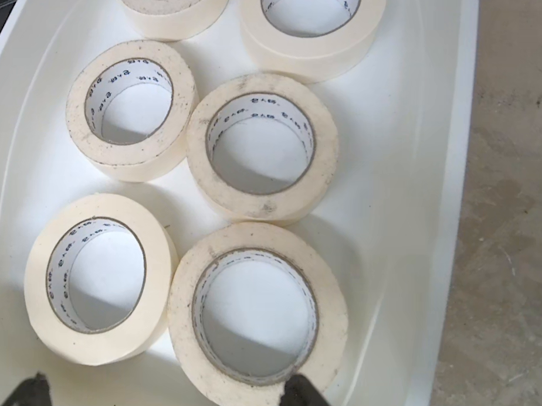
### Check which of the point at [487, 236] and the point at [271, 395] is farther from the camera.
It's the point at [487, 236].

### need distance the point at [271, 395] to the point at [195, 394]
Approximately 6.1 cm.

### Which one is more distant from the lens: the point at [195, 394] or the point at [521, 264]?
The point at [521, 264] is the farther one.

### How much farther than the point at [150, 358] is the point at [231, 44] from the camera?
Roughly 8.3 cm farther from the camera.

